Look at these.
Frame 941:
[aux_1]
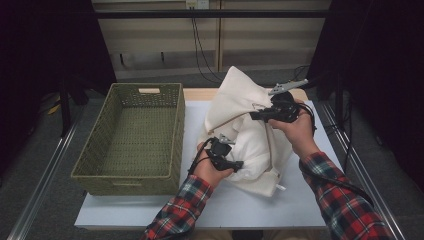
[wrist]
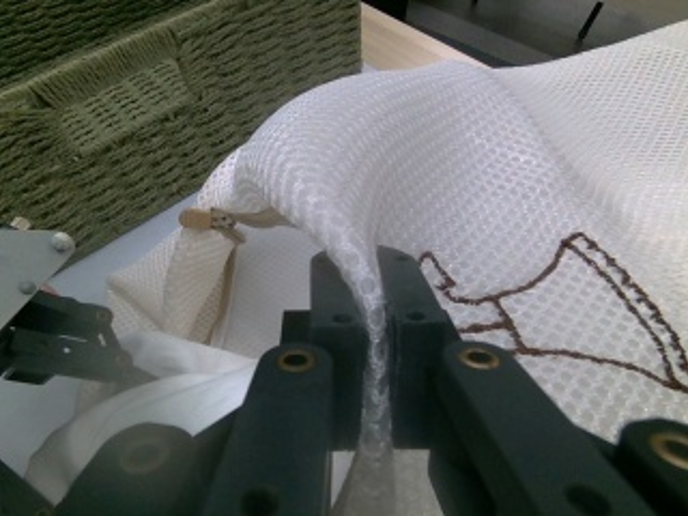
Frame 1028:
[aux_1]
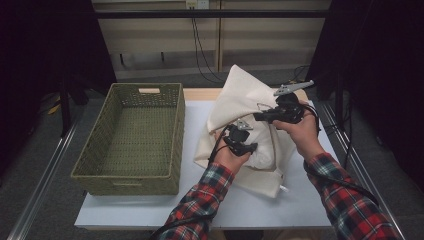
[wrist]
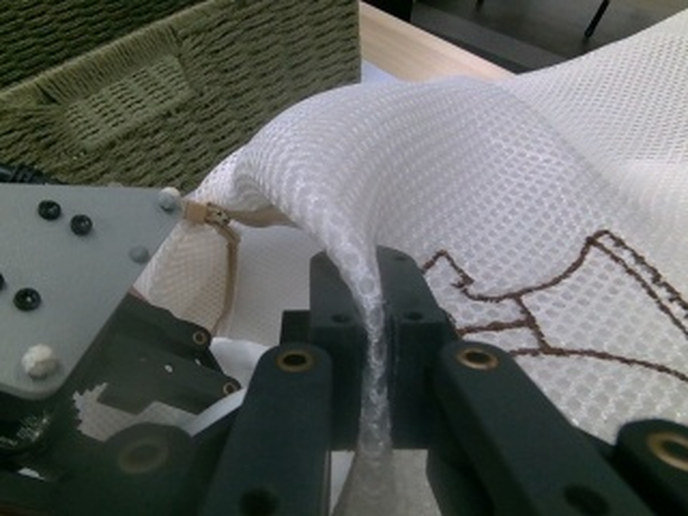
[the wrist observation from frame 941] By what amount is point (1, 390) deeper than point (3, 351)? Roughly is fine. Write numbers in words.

nine centimetres

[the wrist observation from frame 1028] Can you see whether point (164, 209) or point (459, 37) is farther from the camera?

point (459, 37)

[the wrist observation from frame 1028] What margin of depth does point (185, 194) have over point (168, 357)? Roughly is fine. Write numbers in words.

nineteen centimetres

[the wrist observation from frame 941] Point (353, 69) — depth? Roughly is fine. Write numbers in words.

thirty-nine centimetres

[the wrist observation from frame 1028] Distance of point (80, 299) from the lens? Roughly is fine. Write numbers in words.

nine centimetres

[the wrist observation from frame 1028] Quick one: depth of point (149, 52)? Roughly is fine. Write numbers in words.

twenty-eight centimetres

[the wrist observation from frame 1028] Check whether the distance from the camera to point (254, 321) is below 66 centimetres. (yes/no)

yes

